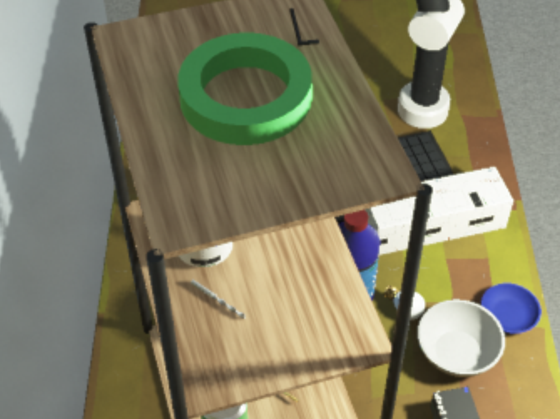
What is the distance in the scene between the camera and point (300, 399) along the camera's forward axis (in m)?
1.24

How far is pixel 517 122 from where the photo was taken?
2.75m

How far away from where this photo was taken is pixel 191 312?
3.320 ft

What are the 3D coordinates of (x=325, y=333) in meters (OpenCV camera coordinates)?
(0.046, 0.125, 0.997)

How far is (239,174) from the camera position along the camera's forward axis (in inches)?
30.98

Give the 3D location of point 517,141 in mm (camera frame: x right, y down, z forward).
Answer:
(658, -190, 2702)

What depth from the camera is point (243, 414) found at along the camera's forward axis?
1087mm

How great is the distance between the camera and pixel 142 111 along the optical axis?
0.83 metres

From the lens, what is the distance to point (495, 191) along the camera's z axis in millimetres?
1379

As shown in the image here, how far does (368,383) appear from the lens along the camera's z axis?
49.65 inches

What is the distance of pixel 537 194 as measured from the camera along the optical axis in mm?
2581

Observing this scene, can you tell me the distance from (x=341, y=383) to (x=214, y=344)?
1.027 ft

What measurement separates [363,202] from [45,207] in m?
1.17

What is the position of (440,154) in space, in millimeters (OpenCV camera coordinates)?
(245, -84, 1489)
